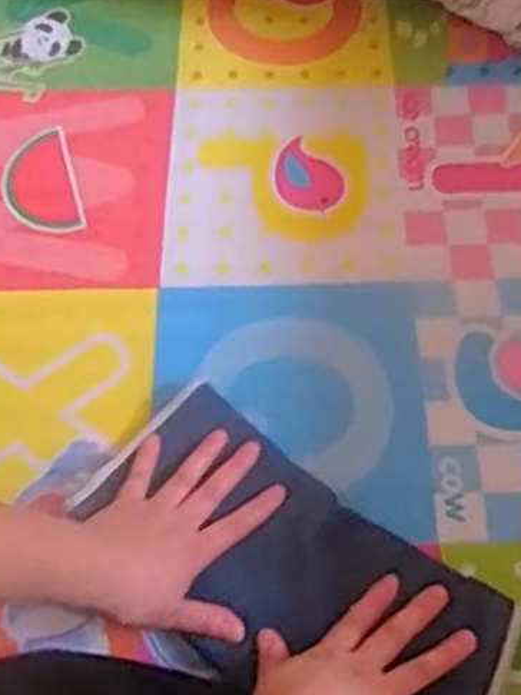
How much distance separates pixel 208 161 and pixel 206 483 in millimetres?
302

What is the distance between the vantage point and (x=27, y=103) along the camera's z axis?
2.838 feet

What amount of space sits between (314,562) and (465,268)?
274mm

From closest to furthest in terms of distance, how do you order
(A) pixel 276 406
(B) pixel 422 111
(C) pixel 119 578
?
(C) pixel 119 578
(A) pixel 276 406
(B) pixel 422 111

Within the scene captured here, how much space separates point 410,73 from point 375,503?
0.43 m

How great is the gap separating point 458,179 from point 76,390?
38.0 cm

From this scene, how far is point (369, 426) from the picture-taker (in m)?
0.70

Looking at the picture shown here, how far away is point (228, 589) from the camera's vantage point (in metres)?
0.65

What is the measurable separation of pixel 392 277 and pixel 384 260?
18 mm

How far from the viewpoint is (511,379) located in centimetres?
71.2

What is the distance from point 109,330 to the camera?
751mm

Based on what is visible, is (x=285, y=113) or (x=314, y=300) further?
(x=285, y=113)

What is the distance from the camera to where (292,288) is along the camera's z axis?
2.503 feet

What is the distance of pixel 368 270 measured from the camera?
2.502 feet

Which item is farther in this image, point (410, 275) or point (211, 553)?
point (410, 275)

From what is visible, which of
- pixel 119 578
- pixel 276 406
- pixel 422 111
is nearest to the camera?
pixel 119 578

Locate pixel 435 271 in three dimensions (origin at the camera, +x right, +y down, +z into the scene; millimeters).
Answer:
(150, -65, 759)

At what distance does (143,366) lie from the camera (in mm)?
734

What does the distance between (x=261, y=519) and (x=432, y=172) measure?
0.35m

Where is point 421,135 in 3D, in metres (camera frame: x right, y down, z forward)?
(0.152, -0.200, 0.825)

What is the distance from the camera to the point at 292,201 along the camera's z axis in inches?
31.43

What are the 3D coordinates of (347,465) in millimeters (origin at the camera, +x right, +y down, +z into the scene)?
(67, 87, 694)

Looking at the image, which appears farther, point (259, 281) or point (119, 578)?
point (259, 281)
